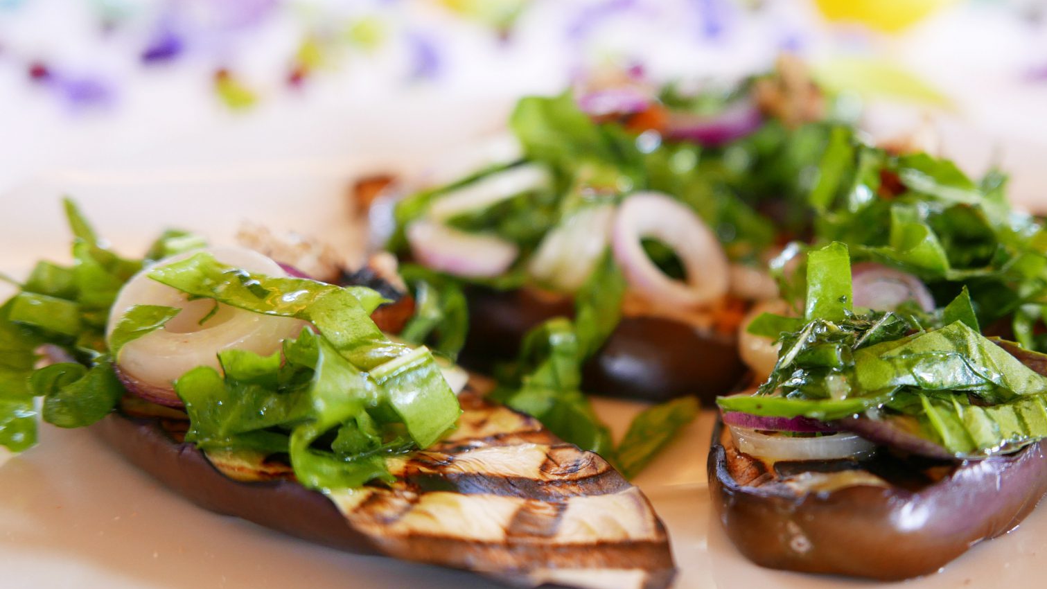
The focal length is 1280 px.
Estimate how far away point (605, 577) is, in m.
0.192
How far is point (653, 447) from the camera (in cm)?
25.9
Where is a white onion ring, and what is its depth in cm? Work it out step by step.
Location: (186, 329)
Endpoints: (118, 359), (283, 274)
Size in the image = sqrt((283 - 118)^2 + (359 - 274)^2) = 186 px
Physical size ≈ 3.2 cm
Distance from the camera = focal length * physical size / size in the image = 1280 * 3.2 / 186 = 22.0 cm
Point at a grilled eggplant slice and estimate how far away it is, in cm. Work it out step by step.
Location: (439, 499)
Endpoints: (96, 429), (668, 539)
Size in the image = sqrt((668 - 96)^2 + (539 - 429)^2) = 582 px
Physical size ≈ 9.4 cm
Distance from the camera = focal length * physical size / size in the image = 1280 * 9.4 / 582 = 20.7 cm
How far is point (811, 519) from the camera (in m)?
0.203
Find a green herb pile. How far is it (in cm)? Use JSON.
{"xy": [923, 373], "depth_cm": 20.7}
